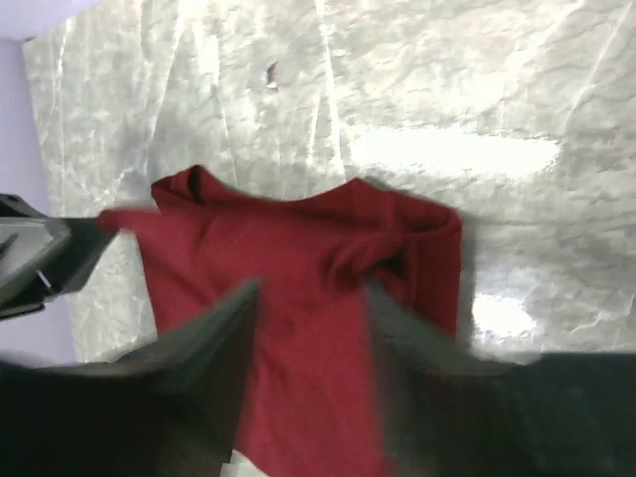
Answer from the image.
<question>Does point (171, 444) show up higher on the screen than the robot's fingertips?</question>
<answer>Nope</answer>
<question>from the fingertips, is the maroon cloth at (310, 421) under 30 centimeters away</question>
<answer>Yep</answer>
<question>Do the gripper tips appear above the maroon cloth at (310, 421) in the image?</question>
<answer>Yep</answer>
